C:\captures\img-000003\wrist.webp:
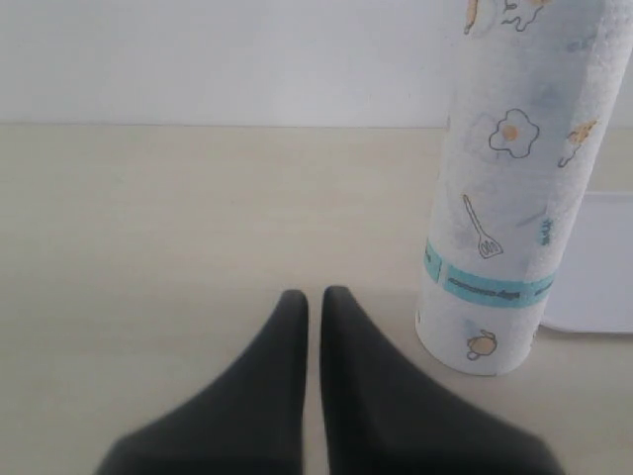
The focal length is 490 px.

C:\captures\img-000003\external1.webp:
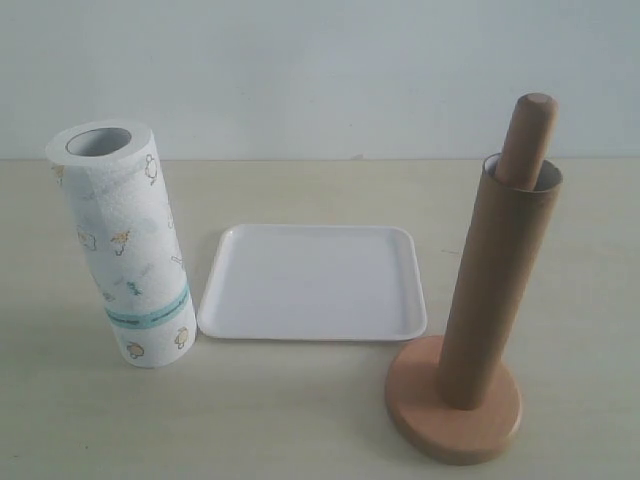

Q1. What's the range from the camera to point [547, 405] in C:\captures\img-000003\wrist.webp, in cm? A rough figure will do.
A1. Point [547, 405] in C:\captures\img-000003\wrist.webp sits about 31cm away.

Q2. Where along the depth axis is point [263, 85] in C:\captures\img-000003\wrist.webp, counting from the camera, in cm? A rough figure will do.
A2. The camera is 65cm from point [263, 85] in C:\captures\img-000003\wrist.webp.

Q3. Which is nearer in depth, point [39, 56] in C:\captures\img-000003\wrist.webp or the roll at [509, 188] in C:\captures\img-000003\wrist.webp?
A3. I'd say the roll at [509, 188] in C:\captures\img-000003\wrist.webp.

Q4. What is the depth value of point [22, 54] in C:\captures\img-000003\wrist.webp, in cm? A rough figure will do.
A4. Depth: 63cm.

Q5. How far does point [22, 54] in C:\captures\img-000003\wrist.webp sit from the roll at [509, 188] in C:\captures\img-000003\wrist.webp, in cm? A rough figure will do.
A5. 63cm or so.

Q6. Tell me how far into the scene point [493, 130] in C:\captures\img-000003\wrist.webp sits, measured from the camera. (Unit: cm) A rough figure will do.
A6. Close to 25cm.

